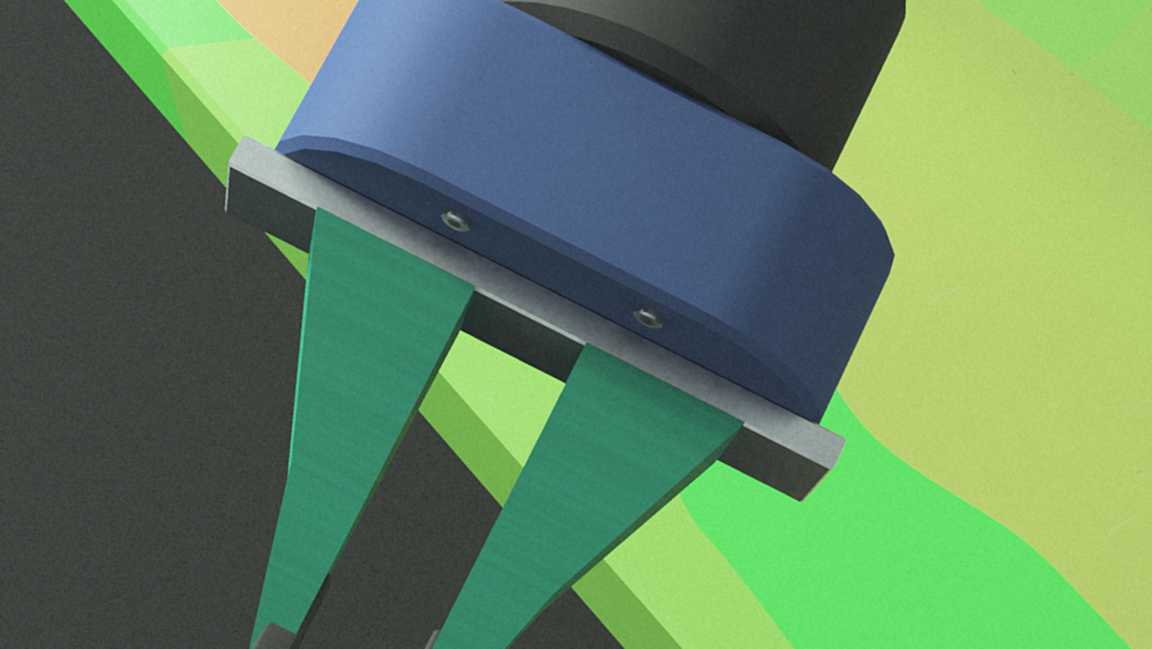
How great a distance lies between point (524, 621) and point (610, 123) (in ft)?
0.26

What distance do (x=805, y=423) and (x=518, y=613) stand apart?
0.06m

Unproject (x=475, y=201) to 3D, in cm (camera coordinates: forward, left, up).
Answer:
(43.4, 1.6, 1.9)

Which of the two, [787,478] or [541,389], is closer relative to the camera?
[787,478]

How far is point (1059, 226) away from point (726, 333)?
0.26 metres

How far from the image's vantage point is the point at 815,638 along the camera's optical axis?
0.60 metres

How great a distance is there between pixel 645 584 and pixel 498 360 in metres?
0.07

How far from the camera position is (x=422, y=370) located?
17.45 inches

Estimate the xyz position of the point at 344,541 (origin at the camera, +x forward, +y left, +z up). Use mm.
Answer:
(439, 36, -34)

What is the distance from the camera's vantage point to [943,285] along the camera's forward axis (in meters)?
0.66

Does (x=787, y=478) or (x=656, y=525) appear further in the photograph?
(x=656, y=525)

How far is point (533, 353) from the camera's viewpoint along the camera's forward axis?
0.46m

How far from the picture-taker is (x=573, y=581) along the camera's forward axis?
451 millimetres

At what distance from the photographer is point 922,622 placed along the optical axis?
606 mm

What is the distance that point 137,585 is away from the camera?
4.750 feet

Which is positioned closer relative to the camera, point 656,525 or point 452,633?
point 452,633

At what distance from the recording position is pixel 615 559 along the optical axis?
0.62 meters

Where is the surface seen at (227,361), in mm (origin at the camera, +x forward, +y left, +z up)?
(1539, 192, -21)

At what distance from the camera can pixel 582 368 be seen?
44.5 cm

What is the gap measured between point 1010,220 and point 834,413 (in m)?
0.07

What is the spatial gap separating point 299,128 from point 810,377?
91 millimetres
